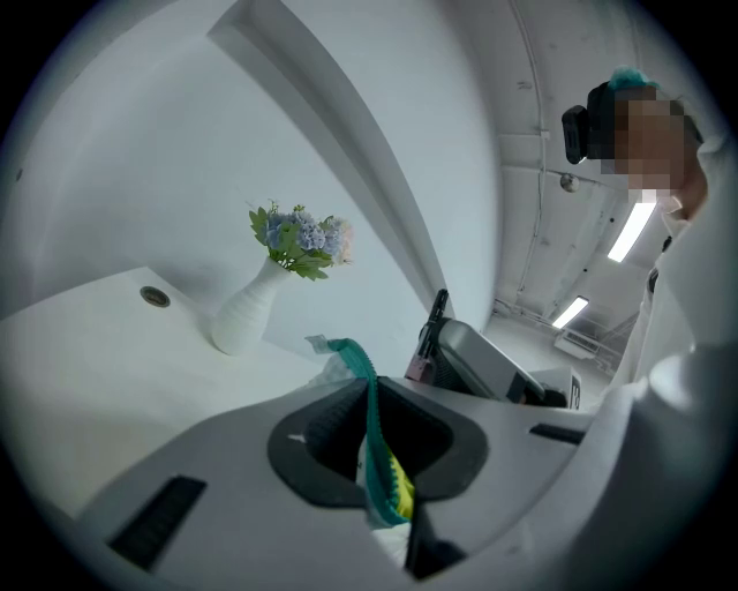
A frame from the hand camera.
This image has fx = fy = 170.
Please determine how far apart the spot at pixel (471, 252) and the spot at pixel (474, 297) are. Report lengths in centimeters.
87.3cm
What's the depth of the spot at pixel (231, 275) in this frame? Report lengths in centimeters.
44.4cm
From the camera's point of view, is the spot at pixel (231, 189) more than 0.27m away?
yes
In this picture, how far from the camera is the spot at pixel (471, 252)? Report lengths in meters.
1.328m
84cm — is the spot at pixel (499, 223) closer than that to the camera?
no
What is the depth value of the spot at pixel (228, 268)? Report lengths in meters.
0.432m
